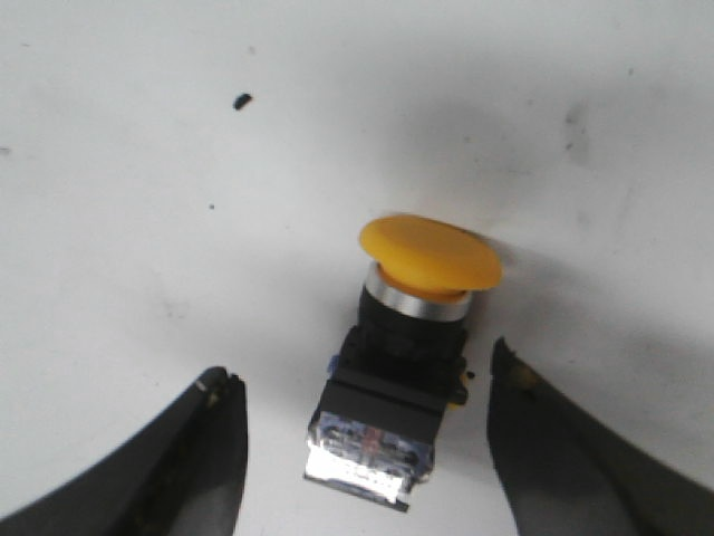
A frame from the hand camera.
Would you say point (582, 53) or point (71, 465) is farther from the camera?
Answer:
Looks like point (71, 465).
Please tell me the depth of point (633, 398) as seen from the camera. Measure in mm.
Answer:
Its depth is about 170 mm.
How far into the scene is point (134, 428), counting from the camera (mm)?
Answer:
About 197 mm.
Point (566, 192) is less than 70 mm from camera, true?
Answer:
nope
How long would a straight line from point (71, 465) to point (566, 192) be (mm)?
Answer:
The distance is about 196 mm.
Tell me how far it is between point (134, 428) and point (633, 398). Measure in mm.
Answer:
Approximately 167 mm.
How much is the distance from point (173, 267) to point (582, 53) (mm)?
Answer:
roughly 135 mm
